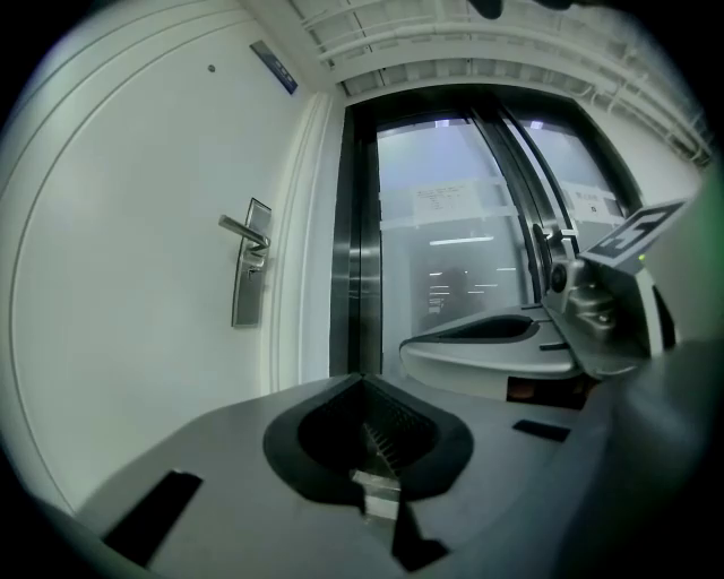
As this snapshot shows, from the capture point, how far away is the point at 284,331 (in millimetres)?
427

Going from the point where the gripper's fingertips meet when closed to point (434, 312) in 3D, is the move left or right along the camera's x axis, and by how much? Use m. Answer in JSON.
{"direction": "right", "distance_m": 0.285}

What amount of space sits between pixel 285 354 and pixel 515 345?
1.558 ft

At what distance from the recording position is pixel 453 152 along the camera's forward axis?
707 mm

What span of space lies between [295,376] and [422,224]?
0.763m

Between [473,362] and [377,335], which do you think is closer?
[473,362]

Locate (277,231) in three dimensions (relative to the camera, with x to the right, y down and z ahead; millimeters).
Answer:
(-235, -164, 435)

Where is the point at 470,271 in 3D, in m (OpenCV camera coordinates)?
(0.435, -0.071, 0.620)

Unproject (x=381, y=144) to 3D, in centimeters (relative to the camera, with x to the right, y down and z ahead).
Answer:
(12.4, -91.5, 87.7)

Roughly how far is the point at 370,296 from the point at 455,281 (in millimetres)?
363

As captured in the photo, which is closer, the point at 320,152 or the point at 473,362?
the point at 473,362

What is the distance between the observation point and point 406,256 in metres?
0.725

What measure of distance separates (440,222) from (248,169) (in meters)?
0.735

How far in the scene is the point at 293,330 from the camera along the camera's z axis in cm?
44.9

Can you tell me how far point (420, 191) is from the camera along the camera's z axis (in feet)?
2.437

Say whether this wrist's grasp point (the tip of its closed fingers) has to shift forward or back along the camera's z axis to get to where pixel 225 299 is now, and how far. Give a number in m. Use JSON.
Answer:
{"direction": "forward", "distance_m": 0.205}

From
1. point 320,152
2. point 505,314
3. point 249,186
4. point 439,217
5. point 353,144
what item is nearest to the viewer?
point 505,314

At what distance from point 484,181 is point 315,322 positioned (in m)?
0.983

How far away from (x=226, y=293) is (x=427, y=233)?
74.6cm

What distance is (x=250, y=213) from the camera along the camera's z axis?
36.6 cm

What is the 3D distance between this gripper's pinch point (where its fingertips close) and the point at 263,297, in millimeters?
392

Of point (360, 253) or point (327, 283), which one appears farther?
point (360, 253)

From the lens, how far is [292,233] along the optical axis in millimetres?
469

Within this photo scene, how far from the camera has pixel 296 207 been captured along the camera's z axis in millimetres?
484

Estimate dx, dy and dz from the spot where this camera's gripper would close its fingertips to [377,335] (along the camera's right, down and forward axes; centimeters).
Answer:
(5.8, 14.3, 60.5)

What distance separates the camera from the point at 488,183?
624 millimetres

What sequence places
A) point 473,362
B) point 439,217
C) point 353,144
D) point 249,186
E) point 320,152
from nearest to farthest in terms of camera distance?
point 473,362 < point 249,186 < point 320,152 < point 439,217 < point 353,144
